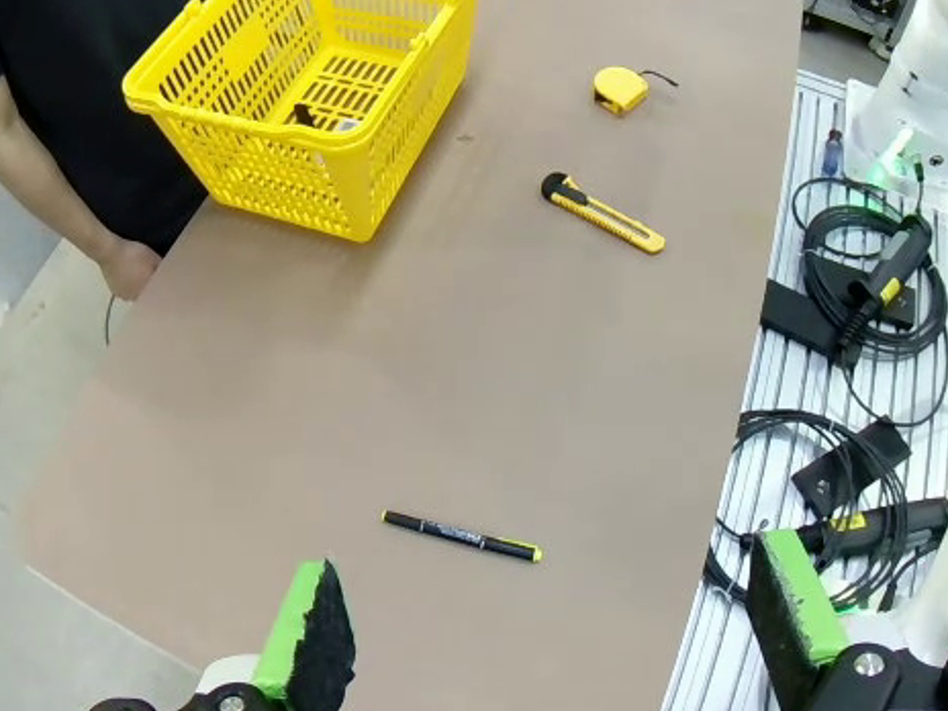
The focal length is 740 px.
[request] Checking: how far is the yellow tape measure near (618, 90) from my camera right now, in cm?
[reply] From the lens, the yellow tape measure near (618, 90) is about 82.4 centimeters away.
